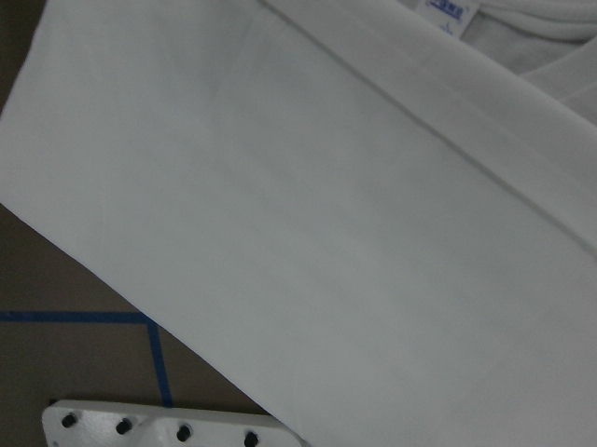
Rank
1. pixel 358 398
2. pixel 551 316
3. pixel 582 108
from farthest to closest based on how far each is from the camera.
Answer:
1. pixel 358 398
2. pixel 551 316
3. pixel 582 108

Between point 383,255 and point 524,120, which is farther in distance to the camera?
point 383,255

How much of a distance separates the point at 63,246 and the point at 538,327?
1.166 feet

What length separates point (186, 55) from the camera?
29.5 centimetres

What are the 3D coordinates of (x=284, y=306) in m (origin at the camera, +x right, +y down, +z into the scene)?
(-0.011, 0.061, 0.309)

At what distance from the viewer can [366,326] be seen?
11.59 inches

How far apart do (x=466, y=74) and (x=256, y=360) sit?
241 mm

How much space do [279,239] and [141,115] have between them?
13.7 cm

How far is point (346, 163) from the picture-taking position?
278 mm

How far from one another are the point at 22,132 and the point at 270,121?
0.212 meters

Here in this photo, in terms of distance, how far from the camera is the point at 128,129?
1.049 feet

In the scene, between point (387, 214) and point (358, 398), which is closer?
point (387, 214)

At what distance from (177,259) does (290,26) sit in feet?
0.600

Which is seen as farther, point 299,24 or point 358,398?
point 358,398

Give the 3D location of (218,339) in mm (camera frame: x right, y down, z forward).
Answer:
(-62, 90, 330)

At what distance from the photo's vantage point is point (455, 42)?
247mm

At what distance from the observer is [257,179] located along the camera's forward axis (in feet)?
0.969

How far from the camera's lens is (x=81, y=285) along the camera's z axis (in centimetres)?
36.0

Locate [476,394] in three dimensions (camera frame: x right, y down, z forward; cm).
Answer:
(11.5, 11.3, 28.1)

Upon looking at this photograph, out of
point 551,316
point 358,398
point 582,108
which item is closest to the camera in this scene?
point 582,108

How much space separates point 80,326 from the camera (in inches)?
14.53

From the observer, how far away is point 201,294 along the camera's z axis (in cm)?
32.6

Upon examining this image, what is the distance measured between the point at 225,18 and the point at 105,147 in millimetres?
133
